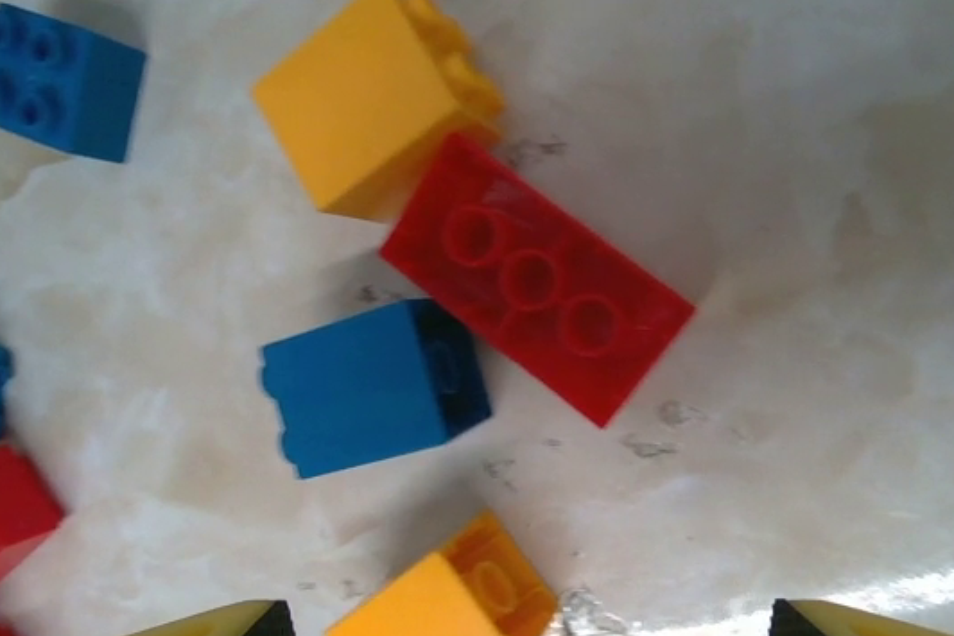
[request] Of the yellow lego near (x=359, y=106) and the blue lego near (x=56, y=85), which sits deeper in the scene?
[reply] The blue lego.
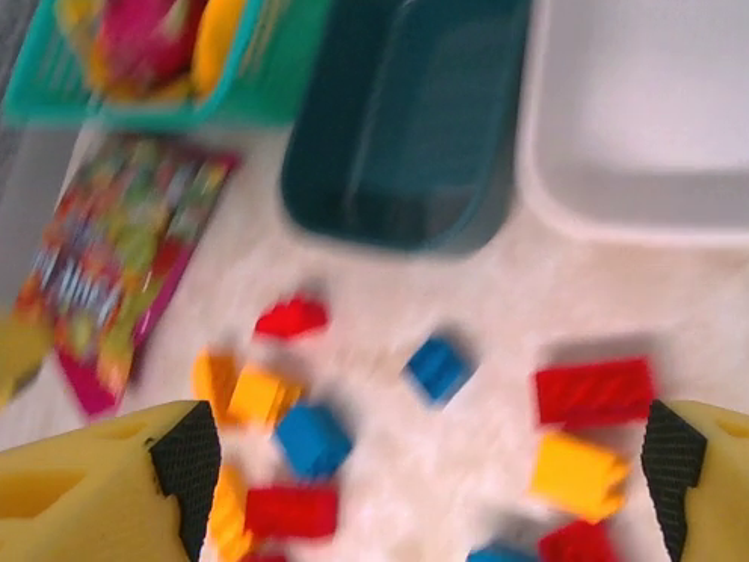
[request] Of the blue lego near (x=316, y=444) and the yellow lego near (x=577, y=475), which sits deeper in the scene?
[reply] The blue lego.
